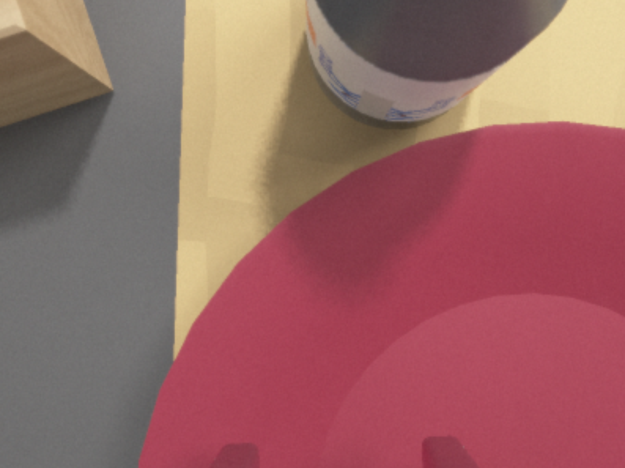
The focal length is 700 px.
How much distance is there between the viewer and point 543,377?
0.188 meters

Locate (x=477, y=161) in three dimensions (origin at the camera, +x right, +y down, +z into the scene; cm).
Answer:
(4.1, -1.8, 17.1)

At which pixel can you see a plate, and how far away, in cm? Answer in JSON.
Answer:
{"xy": [550, 364], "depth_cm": 18.7}

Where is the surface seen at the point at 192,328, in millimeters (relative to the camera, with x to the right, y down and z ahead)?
(-29, 23, 169)

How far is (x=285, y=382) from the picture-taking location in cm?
18.1

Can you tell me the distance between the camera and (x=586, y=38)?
0.626 feet

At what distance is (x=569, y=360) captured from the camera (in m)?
0.187

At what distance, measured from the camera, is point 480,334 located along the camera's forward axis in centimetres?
18.7

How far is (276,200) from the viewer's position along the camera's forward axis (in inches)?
7.52

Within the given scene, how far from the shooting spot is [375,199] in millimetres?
171

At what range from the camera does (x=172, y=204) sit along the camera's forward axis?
7.53 inches
